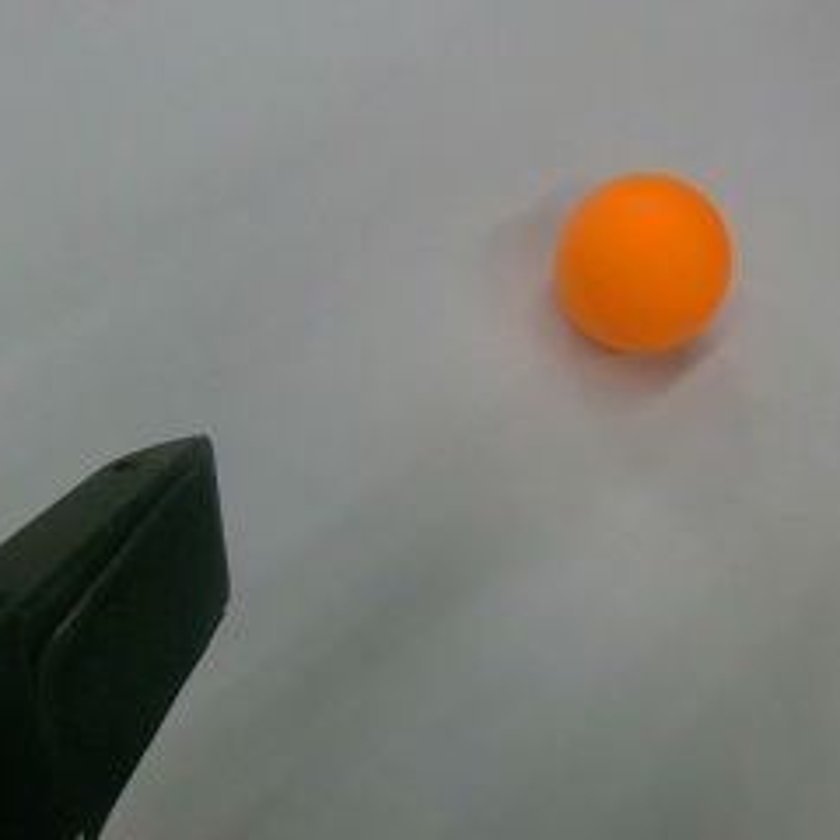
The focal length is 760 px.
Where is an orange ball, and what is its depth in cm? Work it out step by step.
Pixel: (642, 264)
Edges: (558, 264), (733, 264)
Span in pixels = 733 - 558 = 175 px
Actual span ≈ 3.8 cm
Distance = focal length · actual span / span in pixels = 760 · 3.8 / 175 = 16.5 cm
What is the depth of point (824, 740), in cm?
15.7
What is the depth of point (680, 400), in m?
0.185
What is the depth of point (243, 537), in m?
0.154
